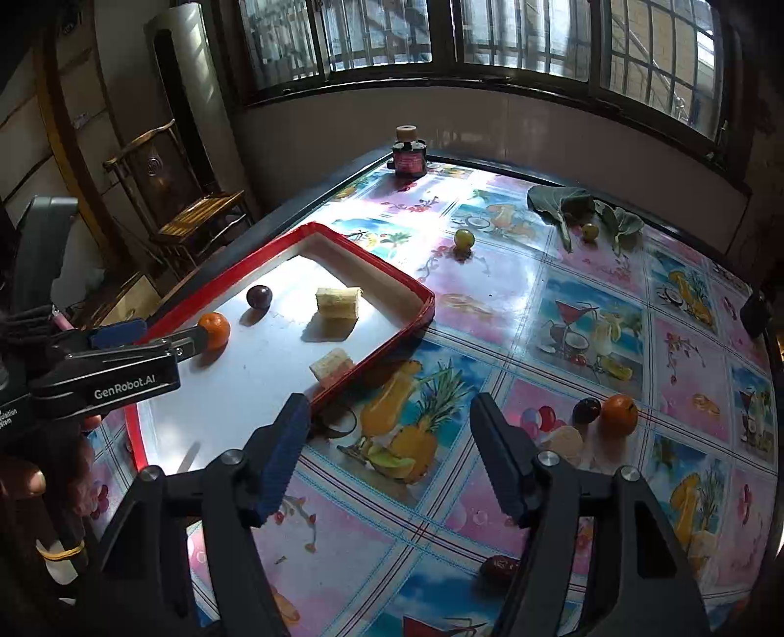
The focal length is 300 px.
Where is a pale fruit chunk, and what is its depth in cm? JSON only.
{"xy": [336, 304], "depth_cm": 25.1}
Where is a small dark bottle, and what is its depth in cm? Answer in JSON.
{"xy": [409, 153], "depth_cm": 43.0}
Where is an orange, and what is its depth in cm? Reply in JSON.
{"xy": [216, 324], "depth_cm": 25.1}
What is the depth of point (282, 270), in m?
0.330
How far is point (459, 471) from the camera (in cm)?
18.0
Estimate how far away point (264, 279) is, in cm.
32.5
